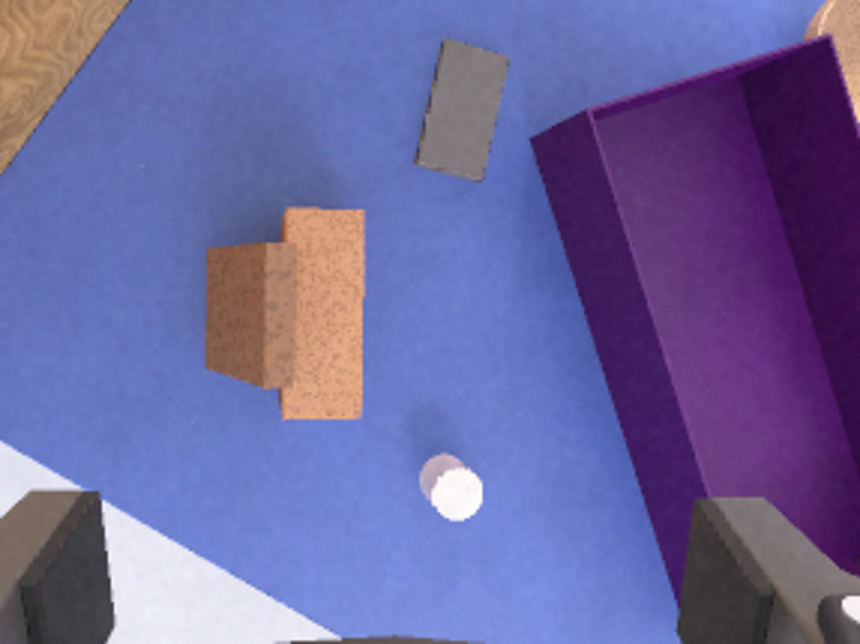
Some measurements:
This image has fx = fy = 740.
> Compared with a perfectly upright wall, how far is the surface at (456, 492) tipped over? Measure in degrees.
89°
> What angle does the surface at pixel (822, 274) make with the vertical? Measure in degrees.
0°
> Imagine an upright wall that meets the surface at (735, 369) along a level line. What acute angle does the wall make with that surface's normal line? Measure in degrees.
0°
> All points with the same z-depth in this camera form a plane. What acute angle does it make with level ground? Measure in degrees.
14°
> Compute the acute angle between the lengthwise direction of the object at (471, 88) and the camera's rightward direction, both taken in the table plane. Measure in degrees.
77°
